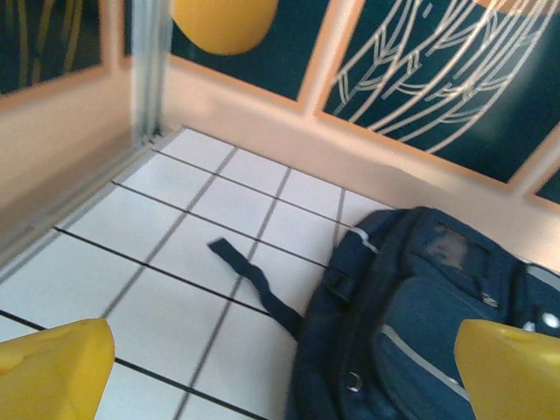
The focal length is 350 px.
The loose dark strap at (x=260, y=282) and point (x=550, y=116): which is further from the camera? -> point (x=550, y=116)
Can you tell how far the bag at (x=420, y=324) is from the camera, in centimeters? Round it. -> around 29 cm
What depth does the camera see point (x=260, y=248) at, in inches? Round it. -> around 17 in
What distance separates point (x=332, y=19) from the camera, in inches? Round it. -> around 18 in
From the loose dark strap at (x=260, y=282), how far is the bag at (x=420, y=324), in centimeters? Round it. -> around 17 cm
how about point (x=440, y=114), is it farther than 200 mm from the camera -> yes
